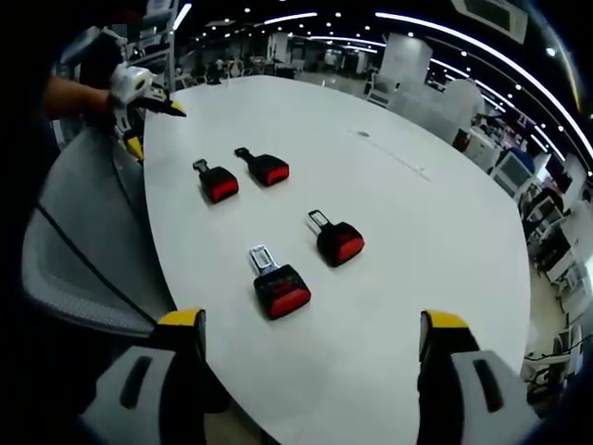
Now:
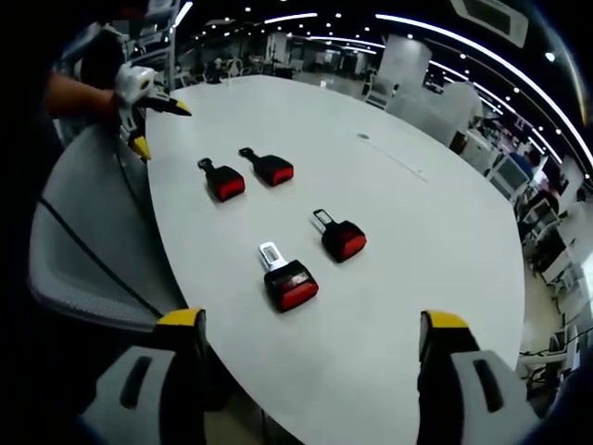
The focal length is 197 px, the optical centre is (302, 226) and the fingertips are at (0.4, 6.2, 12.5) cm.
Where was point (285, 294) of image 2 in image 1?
[276, 300]
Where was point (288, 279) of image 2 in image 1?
[279, 285]
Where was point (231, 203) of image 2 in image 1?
[224, 205]
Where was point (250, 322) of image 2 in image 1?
[240, 329]
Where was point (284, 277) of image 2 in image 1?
[275, 283]
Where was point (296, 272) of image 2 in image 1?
[287, 277]
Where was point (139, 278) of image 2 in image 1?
[131, 283]
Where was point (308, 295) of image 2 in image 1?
[300, 302]
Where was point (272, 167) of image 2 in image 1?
[267, 166]
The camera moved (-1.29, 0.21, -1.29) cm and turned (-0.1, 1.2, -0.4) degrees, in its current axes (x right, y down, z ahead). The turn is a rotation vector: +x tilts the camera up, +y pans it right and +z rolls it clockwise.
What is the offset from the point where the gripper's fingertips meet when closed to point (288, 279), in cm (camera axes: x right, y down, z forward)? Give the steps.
Same point in image 1: (279, 285)
Lens distortion: small
With the camera's turn undone = (279, 285) rotated by (0.1, -1.2, 0.4) degrees = (274, 285)
Disparity in x = 274 - 288 = -14 px
Pixels from centre = 274 - 302 = -28 px
Depth = (focal length · move right - pixels from centre · move ahead) / disparity = (197 · (-1.29) - (-28) · (-1.29)) / (-14) = (-254.13 - 36.12) / (-14) = -290.25 / (-14) = 20.7 cm
Right of the camera ≈ -1.6 cm
Down from the camera ≈ 5.7 cm
From the fingertips = (right, down, depth) - fingertips = (-1.6, 5.7, 20.7) - (0.4, 6.2, 12.5) = (-2.0, -0.5, 8.2) cm
Is that point where the fingertips would close? no
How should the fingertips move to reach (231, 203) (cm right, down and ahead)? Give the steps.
Same point in image 1: (224, 205)
Lens distortion: small
With the camera's turn undone = (224, 205) rotated by (0.1, -1.2, 0.4) degrees = (219, 204)
Disparity in x = 219 - 231 = -12 px
Pixels from centre = 219 - 302 = -83 px
Depth = (focal length · move right - pixels from centre · move ahead) / disparity = (197 · (-1.29) - (-83) · (-1.29)) / (-12) = (-254.13 - 107.07) / (-12) = -361.2 / (-12) = 30.1 cm
Right of the camera ≈ -11.6 cm
Down from the camera ≈ -3.8 cm
From the fingertips = (right, down, depth) - fingertips = (-11.6, -3.8, 30.1) - (0.4, 6.2, 12.5) = (-12.0, -10.0, 17.6) cm
Is that point where the fingertips would close? no
